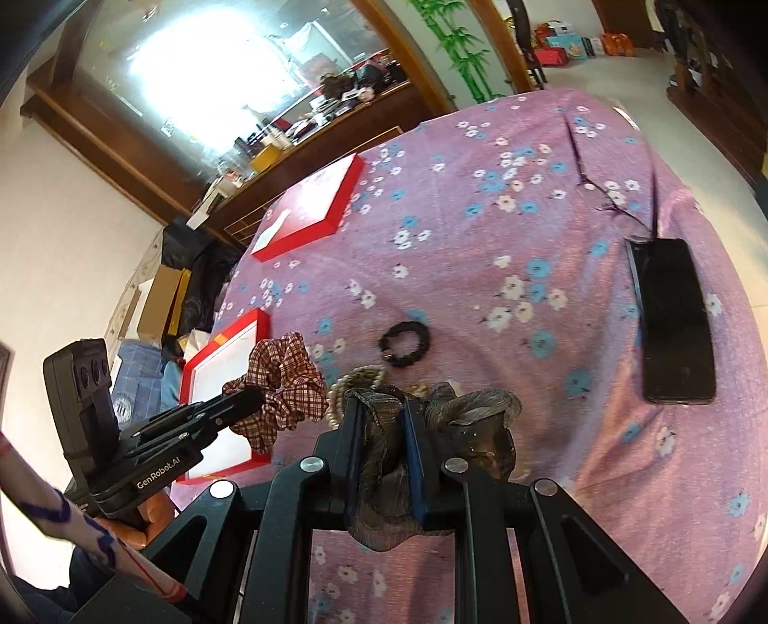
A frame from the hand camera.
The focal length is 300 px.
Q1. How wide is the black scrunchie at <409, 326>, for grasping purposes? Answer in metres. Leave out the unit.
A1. 0.055

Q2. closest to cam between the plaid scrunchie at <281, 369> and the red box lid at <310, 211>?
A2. plaid scrunchie

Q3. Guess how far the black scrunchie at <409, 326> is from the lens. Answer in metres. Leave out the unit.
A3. 0.311

